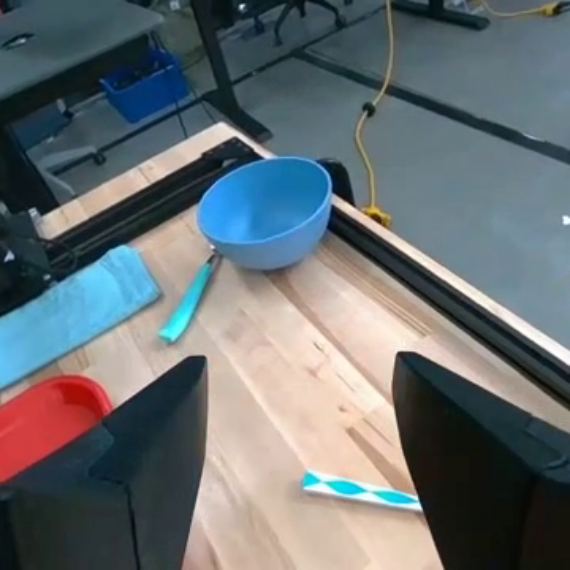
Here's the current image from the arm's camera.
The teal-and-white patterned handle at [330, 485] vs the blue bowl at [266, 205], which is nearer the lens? teal-and-white patterned handle
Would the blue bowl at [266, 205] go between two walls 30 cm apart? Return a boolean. true
